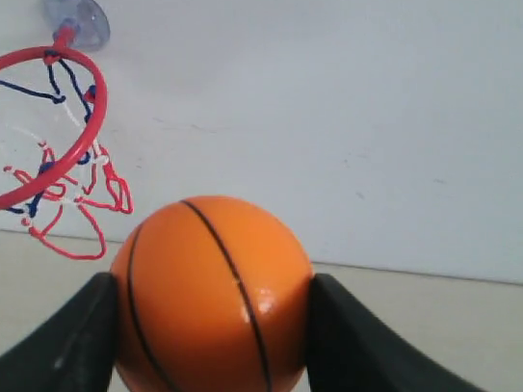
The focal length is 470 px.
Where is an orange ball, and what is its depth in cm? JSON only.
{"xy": [213, 275], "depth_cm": 10.6}
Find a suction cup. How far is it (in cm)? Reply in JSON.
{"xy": [67, 8], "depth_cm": 25.2}
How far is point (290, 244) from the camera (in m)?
0.119
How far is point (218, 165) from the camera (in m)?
0.326
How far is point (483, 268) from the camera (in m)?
0.341
